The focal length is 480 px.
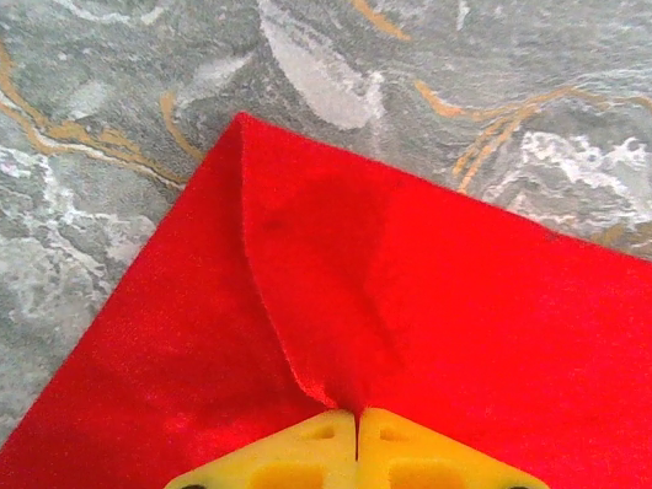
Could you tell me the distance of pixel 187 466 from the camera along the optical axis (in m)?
0.10

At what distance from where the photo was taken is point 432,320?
0.10 m

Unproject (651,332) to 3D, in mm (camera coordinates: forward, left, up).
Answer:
(111, -78, -21)

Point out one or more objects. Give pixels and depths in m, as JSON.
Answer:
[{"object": "red shirt", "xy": [466, 317], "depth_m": 0.104}]

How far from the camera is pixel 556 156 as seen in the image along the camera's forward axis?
10.7 cm

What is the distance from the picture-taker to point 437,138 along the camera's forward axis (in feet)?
0.33

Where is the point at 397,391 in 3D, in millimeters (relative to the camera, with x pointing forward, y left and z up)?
(103, -16, -32)

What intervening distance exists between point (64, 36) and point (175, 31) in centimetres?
1.8

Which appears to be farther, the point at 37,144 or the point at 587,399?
the point at 587,399

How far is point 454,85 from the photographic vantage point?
0.10 m

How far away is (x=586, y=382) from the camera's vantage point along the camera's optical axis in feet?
0.36

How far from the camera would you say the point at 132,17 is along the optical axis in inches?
3.44

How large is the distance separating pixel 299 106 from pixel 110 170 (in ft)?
0.12

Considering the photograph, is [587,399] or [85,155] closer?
[85,155]

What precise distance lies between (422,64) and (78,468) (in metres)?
0.10

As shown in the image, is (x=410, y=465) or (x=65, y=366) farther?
(x=65, y=366)

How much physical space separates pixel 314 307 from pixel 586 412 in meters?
0.07

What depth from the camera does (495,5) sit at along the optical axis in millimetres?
99
